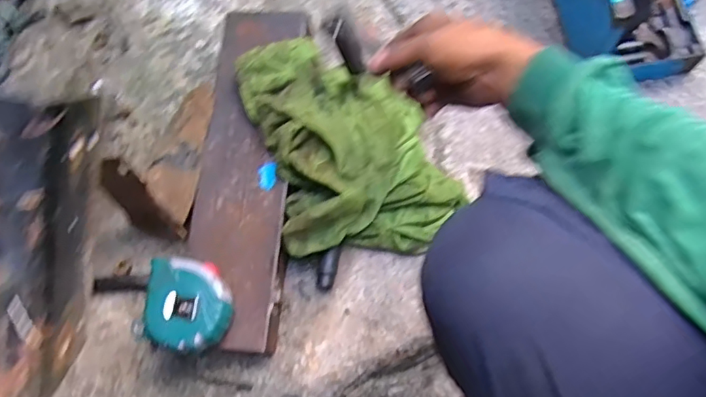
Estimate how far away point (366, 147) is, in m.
0.59
